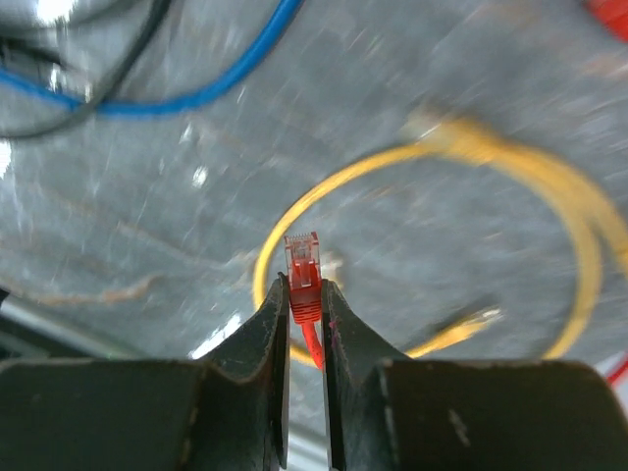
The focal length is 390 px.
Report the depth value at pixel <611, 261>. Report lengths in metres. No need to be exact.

0.22 m.

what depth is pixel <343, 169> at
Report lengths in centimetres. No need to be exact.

18 cm.

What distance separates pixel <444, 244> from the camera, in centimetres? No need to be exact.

21 cm.

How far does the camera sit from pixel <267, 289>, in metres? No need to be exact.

0.23 m.

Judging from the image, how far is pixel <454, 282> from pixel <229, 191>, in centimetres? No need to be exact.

14 cm.

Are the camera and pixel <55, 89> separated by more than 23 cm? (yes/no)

No.

